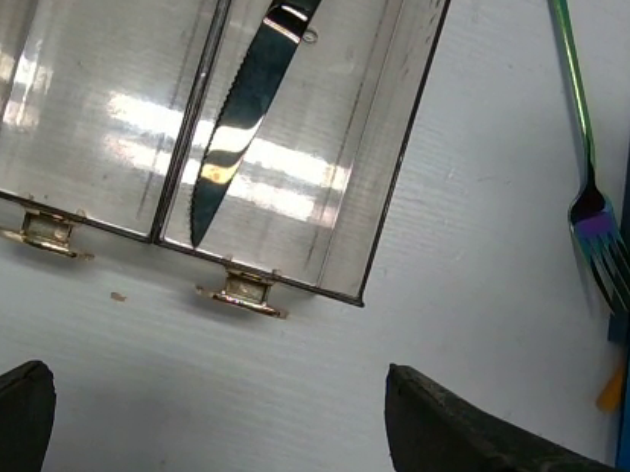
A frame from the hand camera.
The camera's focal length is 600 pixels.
the containers at (x=67, y=92) less than 30 centimeters from the end effector fingertips
Format: JSON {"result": true}
